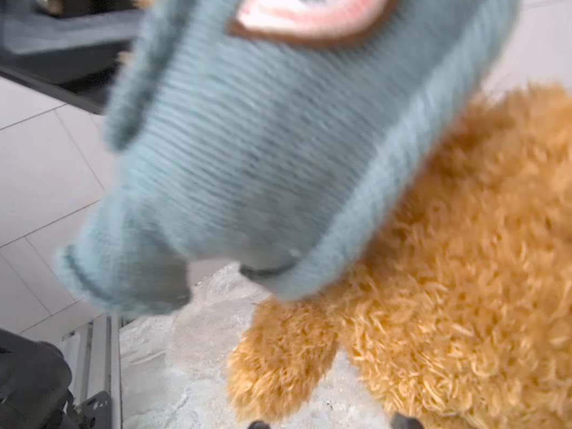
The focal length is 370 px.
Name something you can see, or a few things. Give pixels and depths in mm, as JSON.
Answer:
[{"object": "teddy bear", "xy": [529, 277], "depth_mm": 87}]

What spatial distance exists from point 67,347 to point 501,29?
0.698 m

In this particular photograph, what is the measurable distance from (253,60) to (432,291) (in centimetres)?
7.4

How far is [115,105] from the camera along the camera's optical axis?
9.9 centimetres

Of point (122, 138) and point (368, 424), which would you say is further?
point (368, 424)

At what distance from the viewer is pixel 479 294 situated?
9.4 centimetres

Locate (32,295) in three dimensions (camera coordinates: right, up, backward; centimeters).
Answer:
(-38.8, -11.9, -61.7)

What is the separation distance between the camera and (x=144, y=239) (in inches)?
4.07

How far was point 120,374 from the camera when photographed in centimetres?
50.0

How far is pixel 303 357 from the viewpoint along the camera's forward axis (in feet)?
0.434

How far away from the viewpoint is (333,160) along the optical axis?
0.081 metres

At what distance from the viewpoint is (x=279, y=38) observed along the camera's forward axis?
0.251 feet

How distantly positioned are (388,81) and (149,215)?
0.210 feet

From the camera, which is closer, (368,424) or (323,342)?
(323,342)

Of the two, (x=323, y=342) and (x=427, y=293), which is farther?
(x=323, y=342)

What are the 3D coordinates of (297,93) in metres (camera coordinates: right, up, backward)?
(0.003, 0.023, -0.077)

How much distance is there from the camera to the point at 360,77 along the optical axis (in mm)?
76
